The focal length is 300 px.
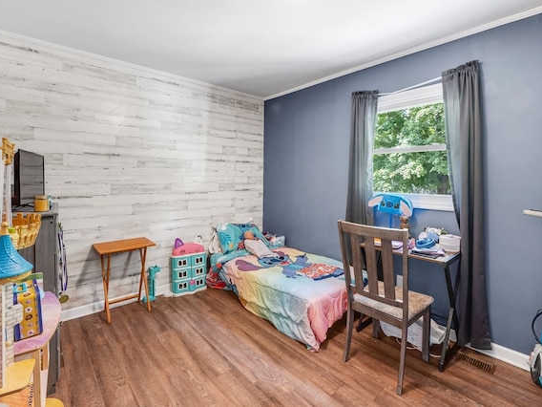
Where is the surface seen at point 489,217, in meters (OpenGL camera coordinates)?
(1.69, -0.11, -2.37)

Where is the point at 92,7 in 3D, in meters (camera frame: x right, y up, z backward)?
(-1.26, 1.38, -2.06)

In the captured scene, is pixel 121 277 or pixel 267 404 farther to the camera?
pixel 121 277

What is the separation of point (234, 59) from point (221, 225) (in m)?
1.94

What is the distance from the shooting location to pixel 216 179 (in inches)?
152

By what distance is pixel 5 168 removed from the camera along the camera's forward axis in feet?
3.92

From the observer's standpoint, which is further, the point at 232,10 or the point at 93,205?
the point at 93,205

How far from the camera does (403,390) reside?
1.98 meters

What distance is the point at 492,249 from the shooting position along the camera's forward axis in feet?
7.74

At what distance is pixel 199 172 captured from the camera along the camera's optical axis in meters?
3.69

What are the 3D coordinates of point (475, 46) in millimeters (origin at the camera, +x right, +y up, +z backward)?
(1608, 1236, -2401)

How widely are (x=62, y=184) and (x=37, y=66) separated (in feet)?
3.43

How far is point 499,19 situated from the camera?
7.40 ft

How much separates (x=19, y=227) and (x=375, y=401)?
212 centimetres

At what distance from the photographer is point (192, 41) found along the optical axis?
2566 millimetres

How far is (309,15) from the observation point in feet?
7.19

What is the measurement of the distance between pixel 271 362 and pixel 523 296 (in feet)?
6.27

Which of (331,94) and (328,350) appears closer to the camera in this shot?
(328,350)

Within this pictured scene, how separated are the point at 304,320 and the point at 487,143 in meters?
1.99

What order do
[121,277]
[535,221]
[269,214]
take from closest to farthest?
[535,221] < [121,277] < [269,214]

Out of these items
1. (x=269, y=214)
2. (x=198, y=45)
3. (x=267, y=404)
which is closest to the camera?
(x=267, y=404)

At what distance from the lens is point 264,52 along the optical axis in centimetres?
280

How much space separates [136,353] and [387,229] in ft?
6.85
